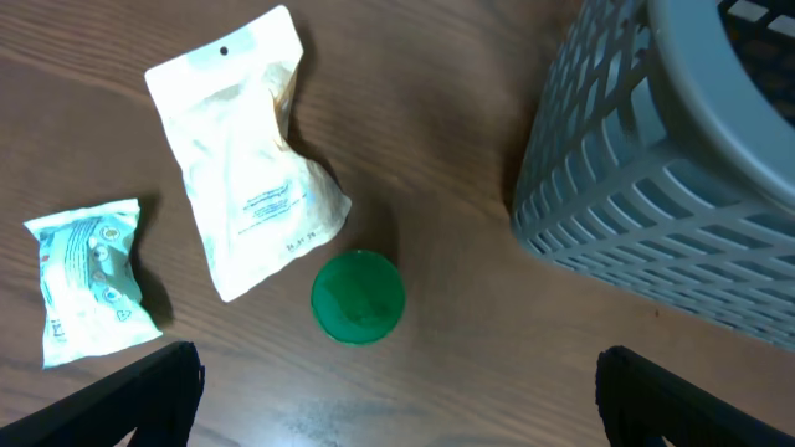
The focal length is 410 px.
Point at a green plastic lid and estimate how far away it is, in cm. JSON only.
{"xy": [357, 289], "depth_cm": 27.9}
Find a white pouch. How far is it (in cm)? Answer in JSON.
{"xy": [268, 203], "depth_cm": 33.2}
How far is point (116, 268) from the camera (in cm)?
31.5
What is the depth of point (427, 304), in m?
0.364
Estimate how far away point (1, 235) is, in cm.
33.7
